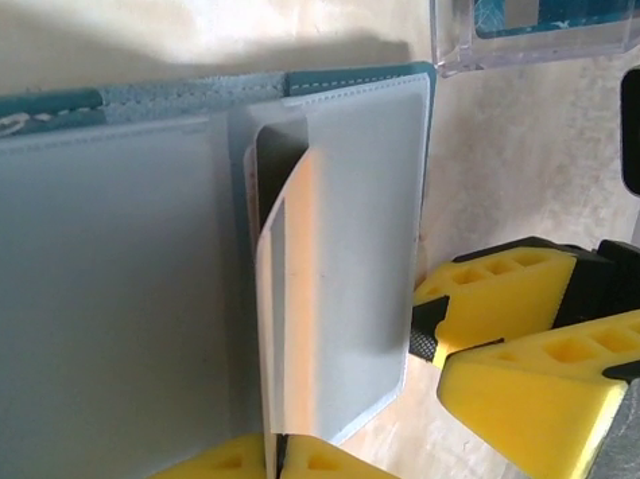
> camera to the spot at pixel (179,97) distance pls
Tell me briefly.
The depth of the spot at pixel (179,97) is 8.7 cm.
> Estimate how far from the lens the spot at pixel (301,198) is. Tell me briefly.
In camera coordinates, the spot at pixel (301,198) has a depth of 10.5 cm.
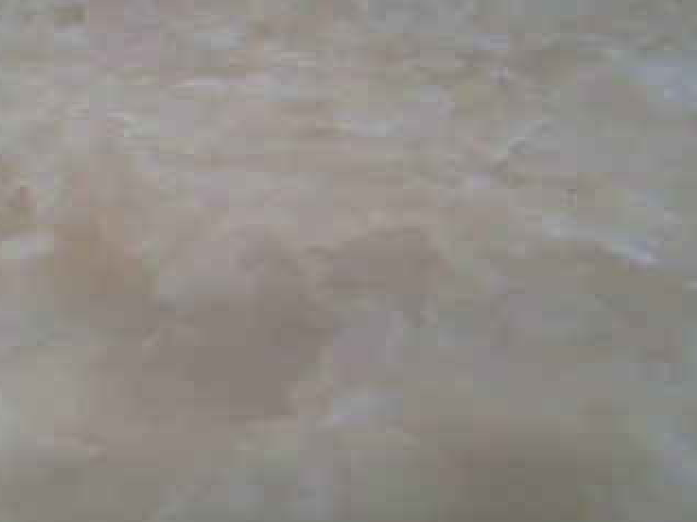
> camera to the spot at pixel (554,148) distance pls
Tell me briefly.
The depth of the spot at pixel (554,148) is 29.1 cm.
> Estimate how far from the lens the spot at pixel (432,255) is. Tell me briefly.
In camera coordinates, the spot at pixel (432,255) has a depth of 25.3 cm.
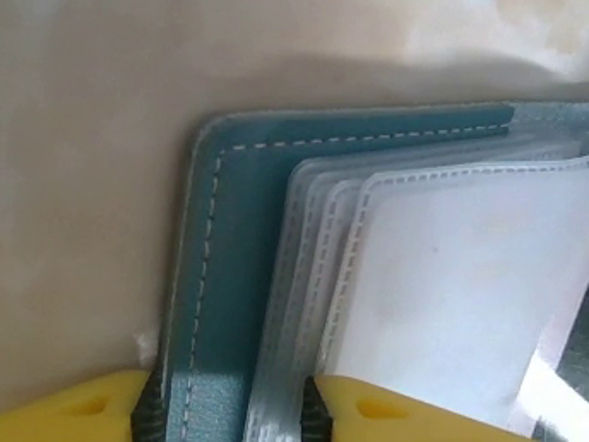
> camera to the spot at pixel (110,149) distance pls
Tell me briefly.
The depth of the spot at pixel (110,149) is 7.6 cm.
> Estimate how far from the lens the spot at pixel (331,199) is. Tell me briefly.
In camera coordinates, the spot at pixel (331,199) has a depth of 8.3 cm.
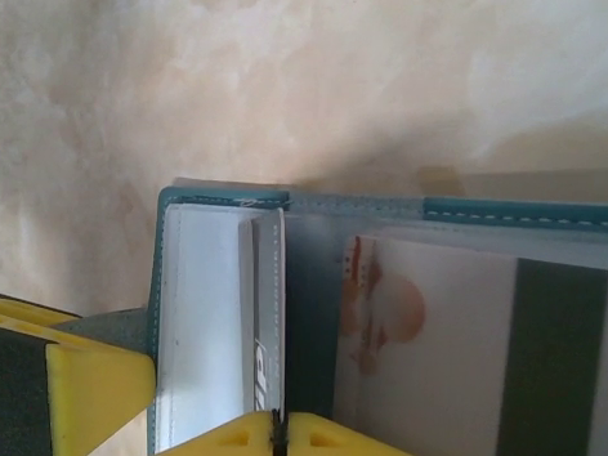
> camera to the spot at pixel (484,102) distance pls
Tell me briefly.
The depth of the spot at pixel (484,102) is 9.8 cm.
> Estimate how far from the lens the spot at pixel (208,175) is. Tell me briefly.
In camera coordinates, the spot at pixel (208,175) has a depth of 15.9 cm.
